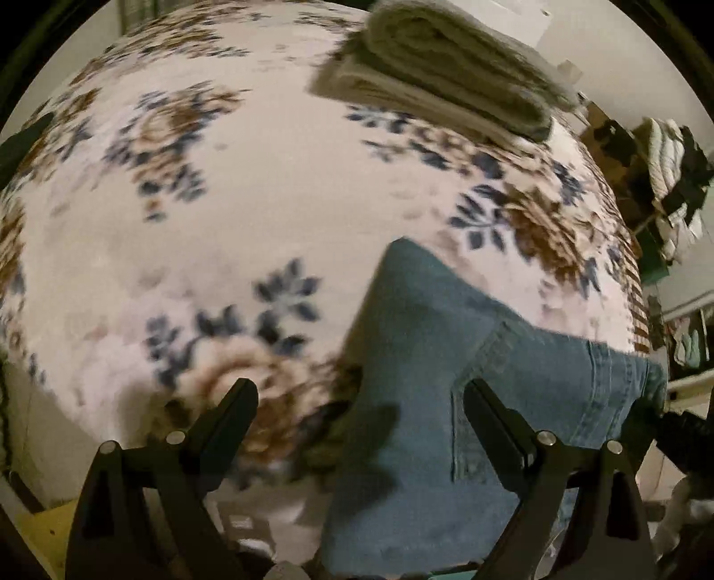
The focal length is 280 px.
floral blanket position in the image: (246, 201)
